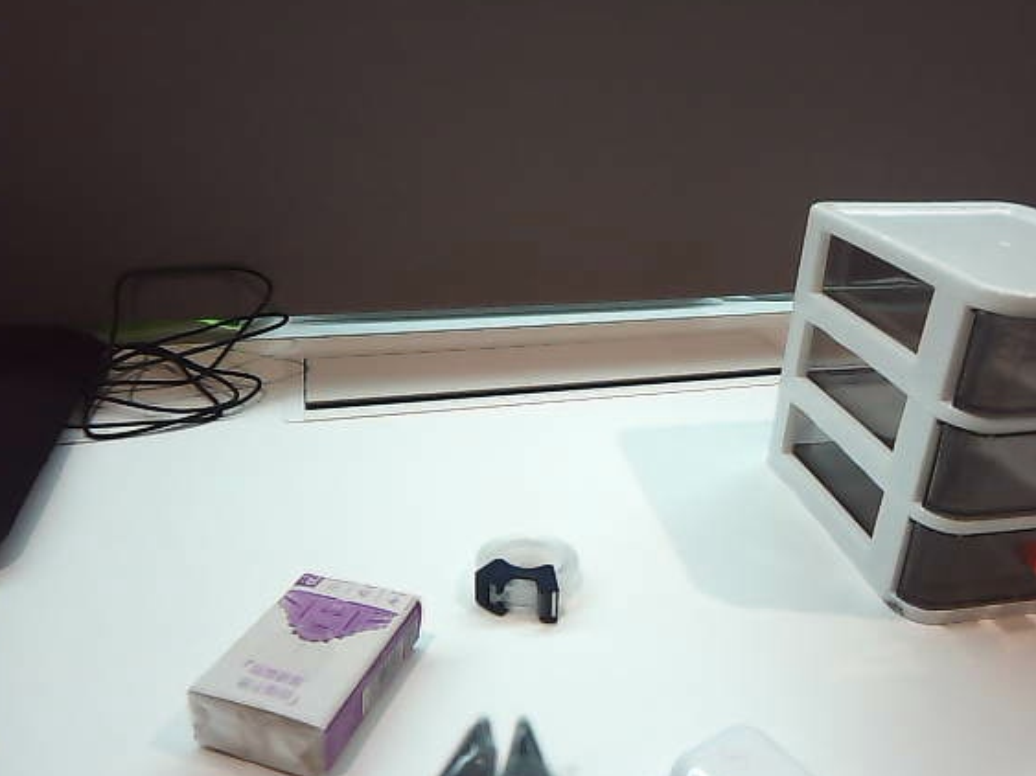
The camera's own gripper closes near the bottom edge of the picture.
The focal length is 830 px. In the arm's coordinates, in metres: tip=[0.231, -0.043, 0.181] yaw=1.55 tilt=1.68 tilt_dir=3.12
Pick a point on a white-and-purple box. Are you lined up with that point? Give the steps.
White-and-purple box: pixel (287, 694)
Where the gripper would land if it went straight down: below the picture
Error right in the picture ≈ -0.090 m
Error up in the picture ≈ 0.155 m
Picture right, in the arm's axes = (cos(yaw), sin(yaw)) = (cos(1.55), sin(1.55)) = (0.021, 1.000)
Picture up, in the arm's axes = (-sin(yaw), cos(yaw)) = (-1.000, 0.021)
Move = error right × picture right + error up × picture up = -0.090 × (0.021, 1.000) + 0.155 × (-1.000, 0.021) = (-0.157, -0.087) m
Target = tip + move = (0.231, -0.043) + (-0.157, -0.087) = (0.074, -0.130) m
Length of the move = √((-0.157)² + (-0.087)²) = 0.179 m
Lined up (within 0.02 m)? 0.179 ≥ 0.02, so no
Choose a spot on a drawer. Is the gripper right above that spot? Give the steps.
Drawer: pixel (1020, 565)
Where the gripper would land if it went straight down: below the picture
Error right in the picture ≈ 0.208 m
Error up in the picture ≈ 0.252 m
Picture right, in the arm's axes = (cos(yaw), sin(yaw)) = (cos(1.55), sin(1.55)) = (0.021, 1.000)
Picture up, in the arm's axes = (-sin(yaw), cos(yaw)) = (-1.000, 0.021)
Move = error right × picture right + error up × picture up = 0.208 × (0.021, 1.000) + 0.252 × (-1.000, 0.021) = (-0.248, 0.213) m
Target = tip + move = (0.231, -0.043) + (-0.248, 0.213) = (-0.017, 0.170) m
Length of the move = √((-0.248)² + 0.213²) = 0.327 m
Lined up (within 0.02 m)? 0.327 ≥ 0.02, so no
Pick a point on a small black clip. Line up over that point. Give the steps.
Small black clip: pixel (492, 578)
Where the gripper would land if it went straight down: below the picture
Error right in the picture ≈ -0.030 m
Error up in the picture ≈ 0.240 m
Picture right, in the arm's axes = (cos(yaw), sin(yaw)) = (cos(1.55), sin(1.55)) = (0.021, 1.000)
Picture up, in the arm's axes = (-sin(yaw), cos(yaw)) = (-1.000, 0.021)
Move = error right × picture right + error up × picture up = -0.030 × (0.021, 1.000) + 0.240 × (-1.000, 0.021) = (-0.241, -0.025) m
Target = tip + move = (0.231, -0.043) + (-0.241, -0.025) = (-0.010, -0.068) m
Length of the move = √((-0.241)² + (-0.025)²) = 0.242 m
Lined up before moving (within 0.02 m)? 0.242 ≥ 0.02, so no
